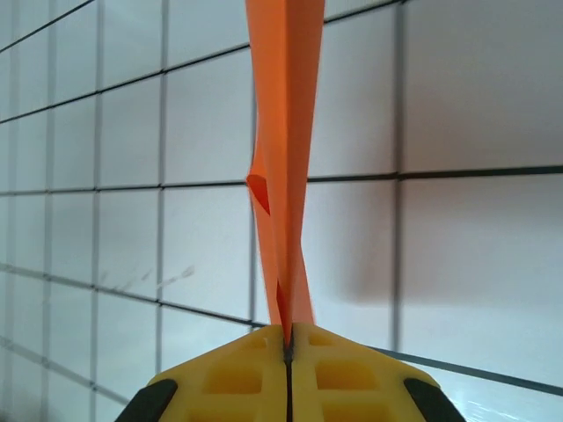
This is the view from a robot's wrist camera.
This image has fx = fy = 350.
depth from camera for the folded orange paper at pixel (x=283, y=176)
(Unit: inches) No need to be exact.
about 3 inches
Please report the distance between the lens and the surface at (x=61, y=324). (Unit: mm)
about 387 millimetres
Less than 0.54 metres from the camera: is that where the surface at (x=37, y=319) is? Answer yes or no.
yes
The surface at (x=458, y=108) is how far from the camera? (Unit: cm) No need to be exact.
about 18 centimetres
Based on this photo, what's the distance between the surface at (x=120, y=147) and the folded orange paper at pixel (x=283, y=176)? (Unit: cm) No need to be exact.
about 31 centimetres
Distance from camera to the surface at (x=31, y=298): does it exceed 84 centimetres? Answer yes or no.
no
